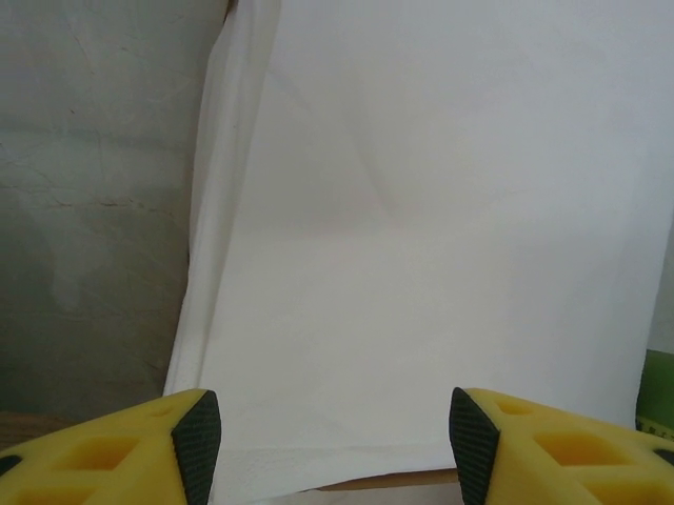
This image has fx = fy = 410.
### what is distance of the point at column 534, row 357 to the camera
About 16 cm.

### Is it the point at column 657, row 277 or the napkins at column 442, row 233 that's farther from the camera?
The point at column 657, row 277.

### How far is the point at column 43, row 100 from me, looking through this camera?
About 14 cm.

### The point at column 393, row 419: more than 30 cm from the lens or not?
No.

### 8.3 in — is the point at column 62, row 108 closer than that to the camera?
Yes.

